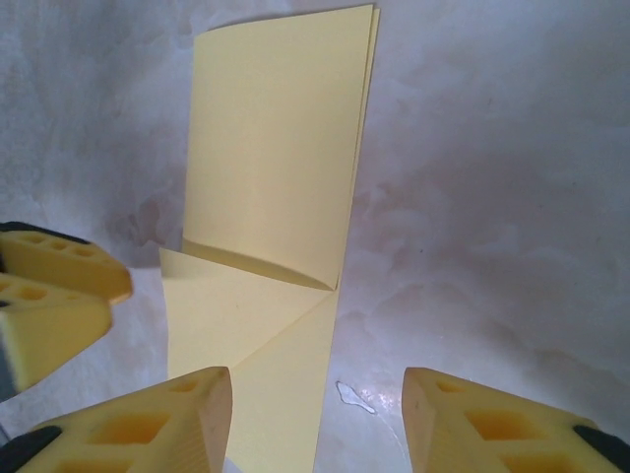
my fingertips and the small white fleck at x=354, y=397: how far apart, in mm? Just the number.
49

